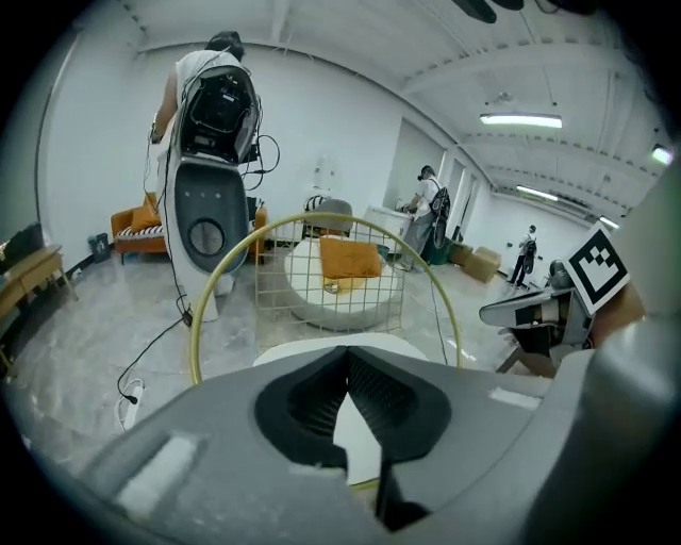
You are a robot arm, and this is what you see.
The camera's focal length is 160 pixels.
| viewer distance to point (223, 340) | 74.7 centimeters |
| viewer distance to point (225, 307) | 96.8 centimeters |
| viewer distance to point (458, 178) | 330.7 centimeters |
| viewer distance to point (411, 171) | 257.6 centimeters |
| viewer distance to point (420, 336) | 112.7 centimeters |
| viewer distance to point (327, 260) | 132.1 centimeters |
